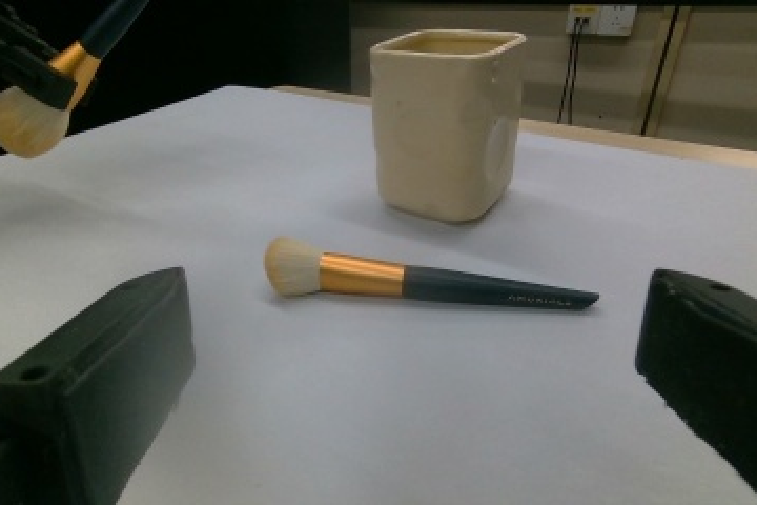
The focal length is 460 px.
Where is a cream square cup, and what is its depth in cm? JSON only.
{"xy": [448, 78], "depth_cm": 25.3}
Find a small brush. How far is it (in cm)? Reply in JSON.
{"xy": [305, 270], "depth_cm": 24.6}
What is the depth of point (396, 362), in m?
0.211
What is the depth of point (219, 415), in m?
0.193
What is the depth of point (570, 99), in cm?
139.3
